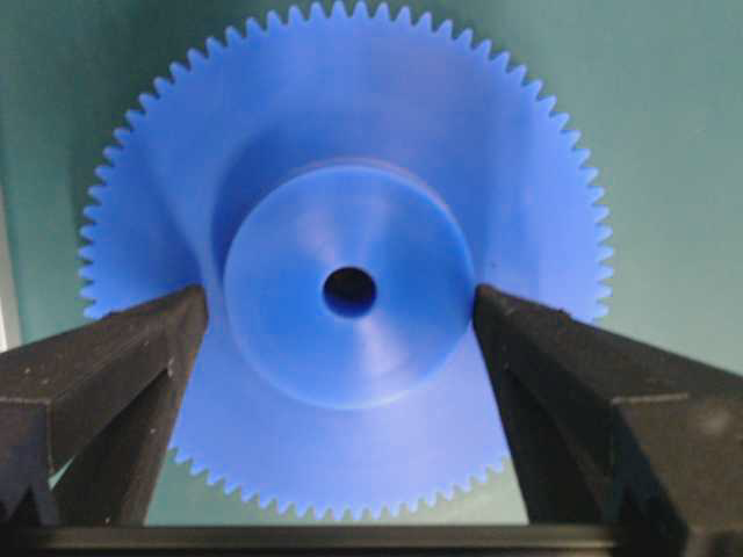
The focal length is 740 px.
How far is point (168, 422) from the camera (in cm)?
14.6
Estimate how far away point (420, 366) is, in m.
0.160
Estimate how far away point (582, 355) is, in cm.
11.2
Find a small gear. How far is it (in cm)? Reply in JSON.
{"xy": [345, 261], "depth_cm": 15.4}
